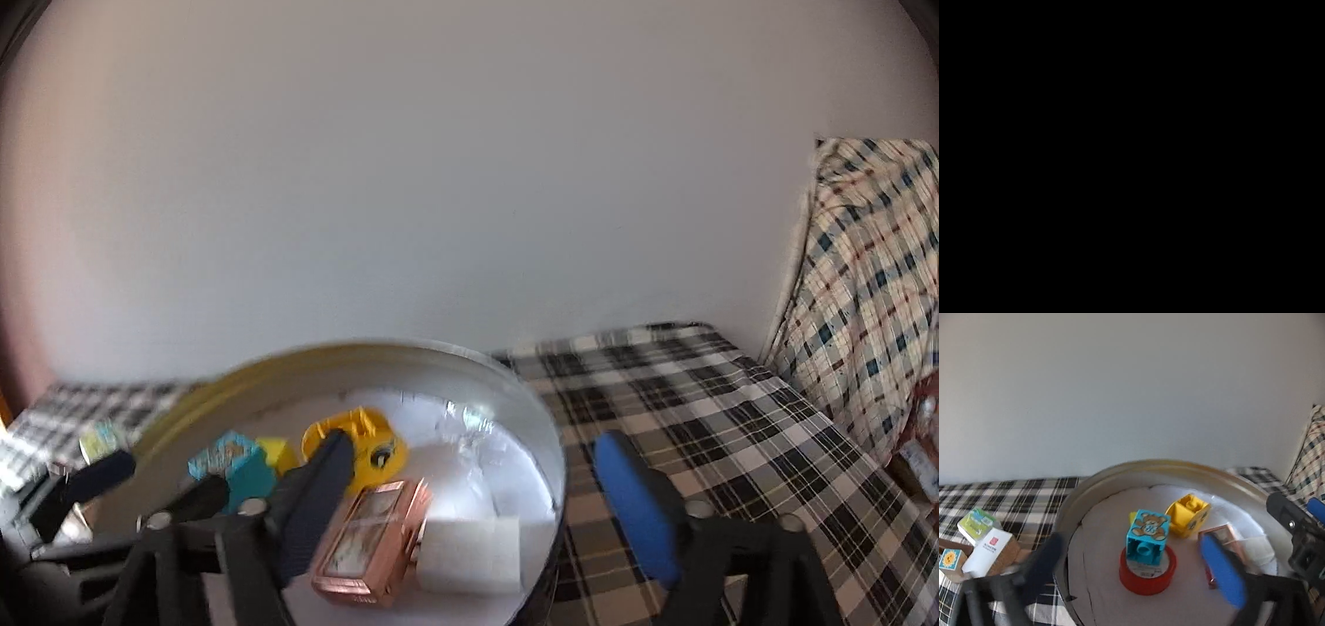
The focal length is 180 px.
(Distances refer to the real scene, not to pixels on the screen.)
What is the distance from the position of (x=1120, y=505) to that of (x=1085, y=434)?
0.154m

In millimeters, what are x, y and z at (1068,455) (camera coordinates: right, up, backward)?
(-121, 30, -322)

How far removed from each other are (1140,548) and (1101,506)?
0.105 meters

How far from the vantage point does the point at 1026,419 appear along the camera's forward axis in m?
0.275

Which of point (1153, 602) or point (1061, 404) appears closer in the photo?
point (1153, 602)

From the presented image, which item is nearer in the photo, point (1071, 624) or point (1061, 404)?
point (1071, 624)

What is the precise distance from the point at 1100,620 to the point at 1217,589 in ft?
0.385

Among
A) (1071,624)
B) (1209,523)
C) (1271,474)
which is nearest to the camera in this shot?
(1071,624)

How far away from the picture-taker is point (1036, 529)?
0.203m

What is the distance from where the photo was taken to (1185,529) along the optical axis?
178 millimetres

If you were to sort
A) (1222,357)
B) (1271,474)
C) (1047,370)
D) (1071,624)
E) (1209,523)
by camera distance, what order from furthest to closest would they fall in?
(1271,474) > (1222,357) > (1047,370) > (1209,523) > (1071,624)

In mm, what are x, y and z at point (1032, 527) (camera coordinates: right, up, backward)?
(-139, -79, -205)

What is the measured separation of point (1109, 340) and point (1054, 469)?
26.9 centimetres

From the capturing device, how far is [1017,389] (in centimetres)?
24.8

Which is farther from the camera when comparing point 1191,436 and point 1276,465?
point 1276,465

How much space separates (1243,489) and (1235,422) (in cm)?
20.4

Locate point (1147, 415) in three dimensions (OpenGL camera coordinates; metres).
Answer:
(0.028, 0.102, -0.315)

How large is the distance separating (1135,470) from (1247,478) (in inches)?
12.31

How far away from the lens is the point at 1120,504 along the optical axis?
238 mm

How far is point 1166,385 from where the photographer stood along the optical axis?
11.58 inches

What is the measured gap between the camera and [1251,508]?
0.213 m

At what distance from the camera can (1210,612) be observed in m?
0.109

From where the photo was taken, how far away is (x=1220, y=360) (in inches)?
10.89
